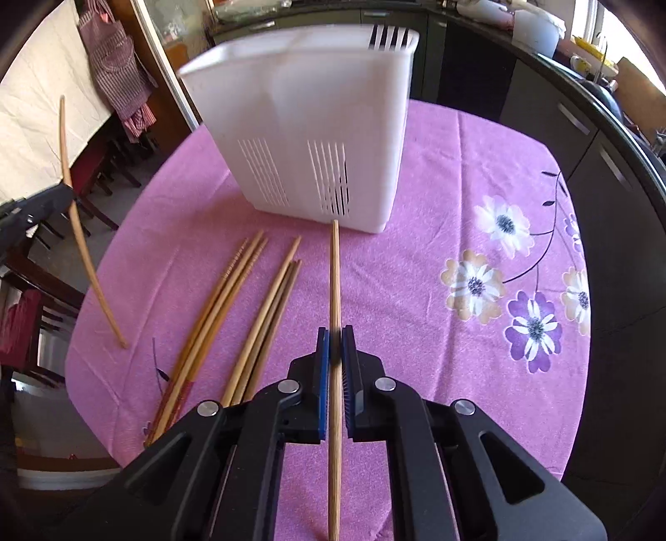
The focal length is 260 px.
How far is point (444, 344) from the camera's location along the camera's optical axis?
0.174 meters

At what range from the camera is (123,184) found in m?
1.518

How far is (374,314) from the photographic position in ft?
0.622

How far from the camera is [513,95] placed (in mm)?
531

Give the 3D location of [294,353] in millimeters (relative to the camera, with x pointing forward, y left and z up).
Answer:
(183, 27, -59)

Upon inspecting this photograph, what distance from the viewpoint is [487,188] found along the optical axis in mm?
231

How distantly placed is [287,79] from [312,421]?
14.7 centimetres

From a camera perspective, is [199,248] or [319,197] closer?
[319,197]

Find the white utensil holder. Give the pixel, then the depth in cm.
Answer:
(308,129), 13.0 cm

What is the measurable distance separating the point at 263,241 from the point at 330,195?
8.0 centimetres

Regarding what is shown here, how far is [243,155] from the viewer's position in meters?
0.166

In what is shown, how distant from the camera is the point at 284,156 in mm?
158

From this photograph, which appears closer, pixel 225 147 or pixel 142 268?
pixel 225 147

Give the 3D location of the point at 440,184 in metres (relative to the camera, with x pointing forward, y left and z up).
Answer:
(0.236, -0.113, 0.092)

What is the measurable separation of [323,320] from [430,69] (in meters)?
1.696

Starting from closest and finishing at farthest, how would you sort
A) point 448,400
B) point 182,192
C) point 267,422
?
point 267,422, point 448,400, point 182,192

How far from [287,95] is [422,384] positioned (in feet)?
0.661

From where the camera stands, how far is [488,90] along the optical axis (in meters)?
0.655
